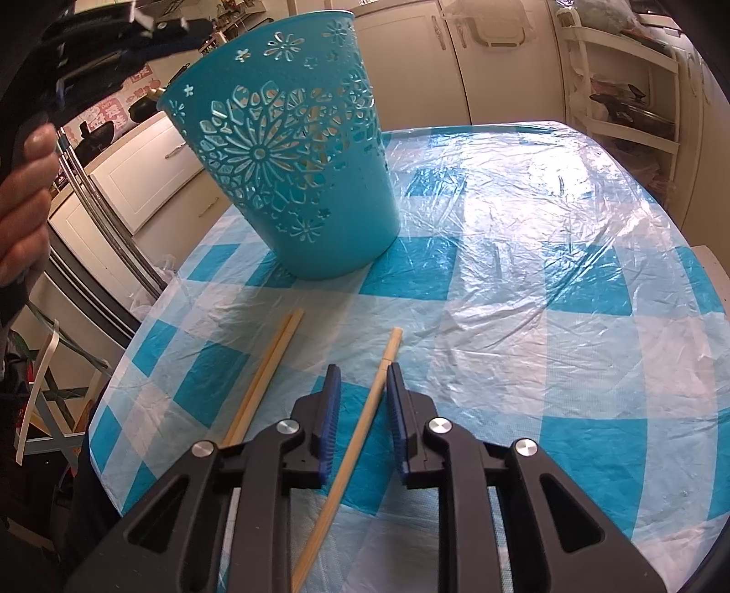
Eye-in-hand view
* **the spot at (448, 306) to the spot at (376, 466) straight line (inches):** 3.5
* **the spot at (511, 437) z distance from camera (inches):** 3.7
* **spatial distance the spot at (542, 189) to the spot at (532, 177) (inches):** 0.9
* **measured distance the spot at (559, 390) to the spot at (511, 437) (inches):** 1.2
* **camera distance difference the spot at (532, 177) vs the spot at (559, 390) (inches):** 3.9
